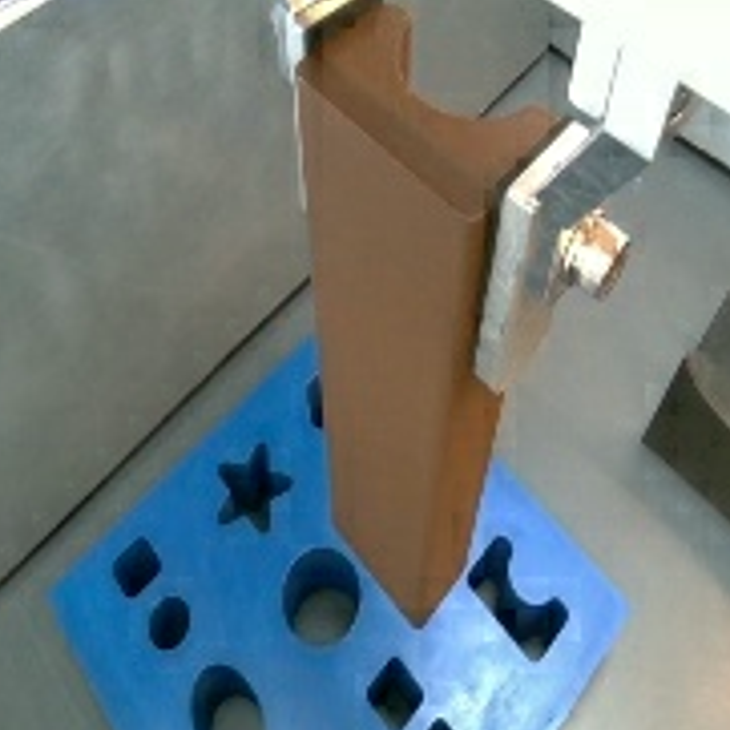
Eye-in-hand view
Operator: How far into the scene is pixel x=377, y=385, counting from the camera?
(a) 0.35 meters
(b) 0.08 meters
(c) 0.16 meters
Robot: c
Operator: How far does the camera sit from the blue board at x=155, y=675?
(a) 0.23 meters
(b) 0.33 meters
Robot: b
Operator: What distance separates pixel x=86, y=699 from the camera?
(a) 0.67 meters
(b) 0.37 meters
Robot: b
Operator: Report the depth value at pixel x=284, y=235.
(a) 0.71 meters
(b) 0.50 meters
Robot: b
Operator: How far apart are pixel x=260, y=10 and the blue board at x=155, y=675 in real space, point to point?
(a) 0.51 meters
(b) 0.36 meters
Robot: b
